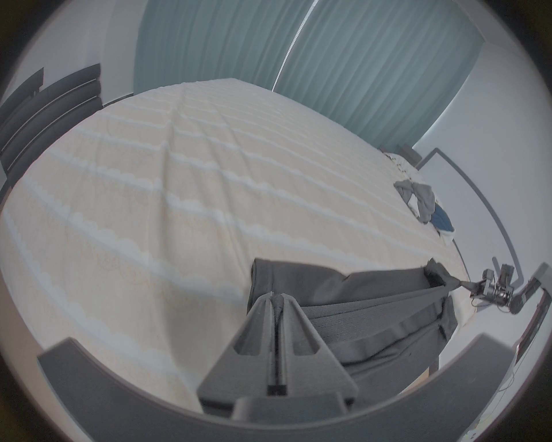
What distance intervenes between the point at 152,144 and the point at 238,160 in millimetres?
147

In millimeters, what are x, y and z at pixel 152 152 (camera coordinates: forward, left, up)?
(171, 182, 101)

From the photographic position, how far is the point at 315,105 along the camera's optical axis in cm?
117.0

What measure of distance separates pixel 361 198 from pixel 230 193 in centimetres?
30.0

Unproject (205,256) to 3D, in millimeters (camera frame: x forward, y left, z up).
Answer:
(131, 65, -33)

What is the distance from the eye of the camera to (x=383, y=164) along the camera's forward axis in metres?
0.779

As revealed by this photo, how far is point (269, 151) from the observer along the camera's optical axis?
287 millimetres

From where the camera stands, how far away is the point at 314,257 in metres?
0.179

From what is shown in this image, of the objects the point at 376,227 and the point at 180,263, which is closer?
the point at 180,263

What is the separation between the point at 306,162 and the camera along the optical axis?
32.1 cm

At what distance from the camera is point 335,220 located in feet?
0.777

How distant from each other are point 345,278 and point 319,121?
850mm

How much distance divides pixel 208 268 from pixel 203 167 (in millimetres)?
142

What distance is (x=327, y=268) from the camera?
15.9 centimetres

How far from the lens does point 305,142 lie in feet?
1.318

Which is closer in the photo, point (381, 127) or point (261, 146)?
point (261, 146)

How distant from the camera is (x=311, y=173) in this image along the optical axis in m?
0.296

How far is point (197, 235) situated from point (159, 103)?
42.0 centimetres

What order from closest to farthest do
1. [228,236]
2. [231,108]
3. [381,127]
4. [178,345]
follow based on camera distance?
[178,345] → [228,236] → [231,108] → [381,127]

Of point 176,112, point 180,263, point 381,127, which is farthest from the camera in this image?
point 381,127

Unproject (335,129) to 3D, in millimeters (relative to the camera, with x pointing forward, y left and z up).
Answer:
(790, -376, 566)

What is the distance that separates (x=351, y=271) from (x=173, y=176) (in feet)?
0.876

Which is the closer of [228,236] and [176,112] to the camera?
[228,236]
